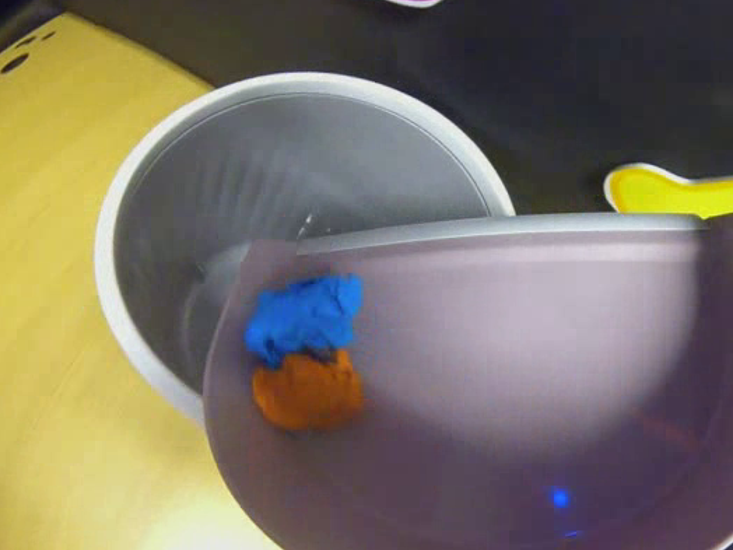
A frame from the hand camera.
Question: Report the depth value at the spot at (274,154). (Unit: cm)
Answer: 29.3 centimeters

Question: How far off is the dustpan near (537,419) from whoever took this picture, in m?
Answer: 0.147 meters

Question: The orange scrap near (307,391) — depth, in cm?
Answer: 16.1 centimeters

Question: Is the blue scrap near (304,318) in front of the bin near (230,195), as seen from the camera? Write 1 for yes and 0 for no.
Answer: 1

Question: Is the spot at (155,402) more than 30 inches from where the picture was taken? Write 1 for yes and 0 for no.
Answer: 0

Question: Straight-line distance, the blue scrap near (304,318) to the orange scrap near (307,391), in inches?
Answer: 1.2 inches

